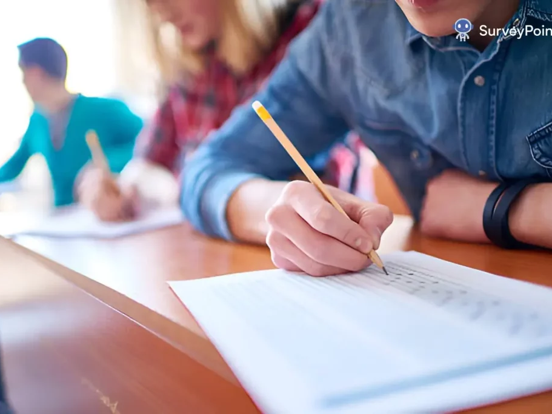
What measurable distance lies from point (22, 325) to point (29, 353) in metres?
0.04

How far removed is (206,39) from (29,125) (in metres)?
0.67

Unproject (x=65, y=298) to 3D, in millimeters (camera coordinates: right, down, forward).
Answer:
(-217, 94, 517)

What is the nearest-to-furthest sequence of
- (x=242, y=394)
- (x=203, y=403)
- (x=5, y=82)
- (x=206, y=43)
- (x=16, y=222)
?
(x=242, y=394)
(x=203, y=403)
(x=16, y=222)
(x=206, y=43)
(x=5, y=82)

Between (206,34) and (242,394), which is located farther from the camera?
(206,34)

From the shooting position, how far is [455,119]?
49cm

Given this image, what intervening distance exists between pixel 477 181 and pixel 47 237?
56 cm

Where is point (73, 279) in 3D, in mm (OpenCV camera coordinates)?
(-197, 71, 488)

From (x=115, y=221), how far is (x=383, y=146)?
43 cm

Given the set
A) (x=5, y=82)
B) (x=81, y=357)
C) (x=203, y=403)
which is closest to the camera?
(x=203, y=403)

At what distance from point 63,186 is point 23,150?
0.22m

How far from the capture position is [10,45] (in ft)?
5.02

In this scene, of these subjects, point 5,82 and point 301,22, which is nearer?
point 301,22

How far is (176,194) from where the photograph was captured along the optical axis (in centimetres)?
91

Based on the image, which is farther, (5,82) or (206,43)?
(5,82)

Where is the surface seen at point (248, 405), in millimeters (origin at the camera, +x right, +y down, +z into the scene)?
(-13, 91, 230)

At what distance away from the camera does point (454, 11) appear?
0.42 metres

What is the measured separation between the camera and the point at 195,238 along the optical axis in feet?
2.00

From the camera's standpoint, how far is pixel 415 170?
0.60m

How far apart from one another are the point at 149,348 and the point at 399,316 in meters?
0.18

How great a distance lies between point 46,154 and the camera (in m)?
1.33

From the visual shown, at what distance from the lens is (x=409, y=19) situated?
468 millimetres

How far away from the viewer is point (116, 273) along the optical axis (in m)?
0.46
